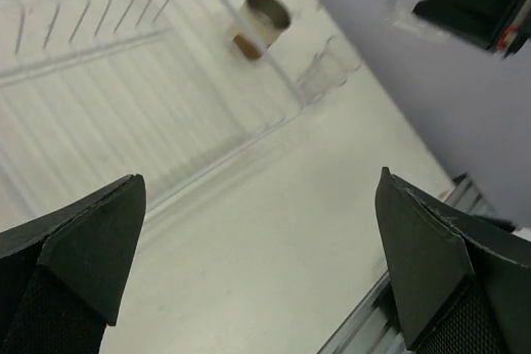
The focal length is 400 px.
**Question:** distance from fingertips to the dish rack at column 95, row 71?
**Answer:** 40.2 cm.

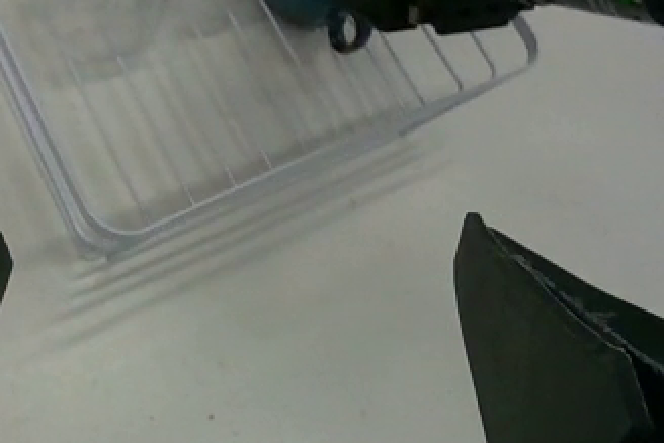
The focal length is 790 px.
**Question:** distance from fingertips to the dish rack at column 150, row 144?
**Answer:** 35.3 cm.

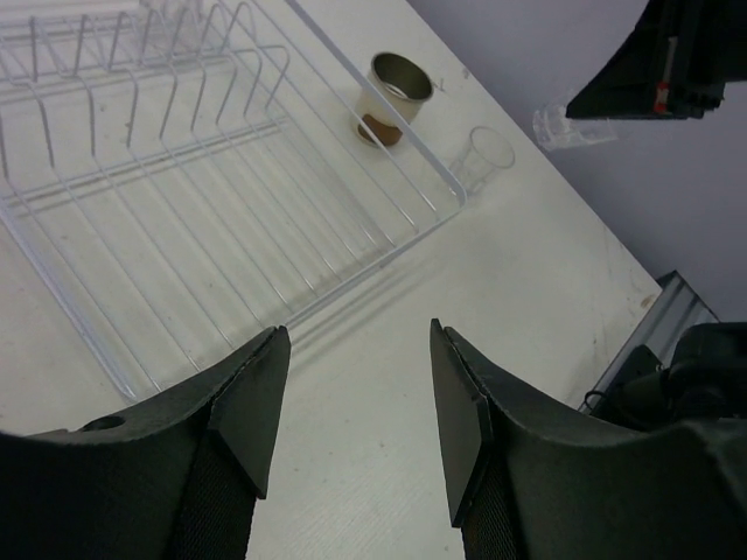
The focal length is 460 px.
**Question:** distance from fingertips to the dish rack at column 195, row 198?
**Answer:** 32.9 cm.

